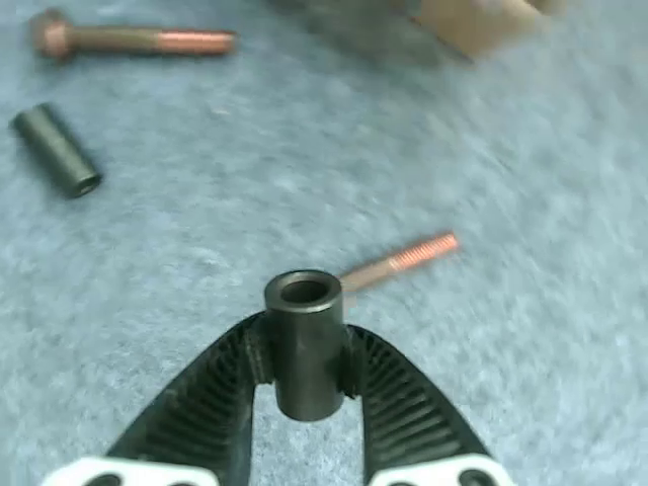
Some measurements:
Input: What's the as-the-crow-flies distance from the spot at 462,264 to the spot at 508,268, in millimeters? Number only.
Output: 20
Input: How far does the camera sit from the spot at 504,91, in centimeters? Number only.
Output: 18.7
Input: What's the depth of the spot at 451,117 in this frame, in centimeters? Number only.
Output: 18.8
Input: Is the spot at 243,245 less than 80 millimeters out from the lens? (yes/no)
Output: No.
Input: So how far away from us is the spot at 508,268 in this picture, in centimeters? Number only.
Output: 19.6
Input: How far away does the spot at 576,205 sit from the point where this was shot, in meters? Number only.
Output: 0.193
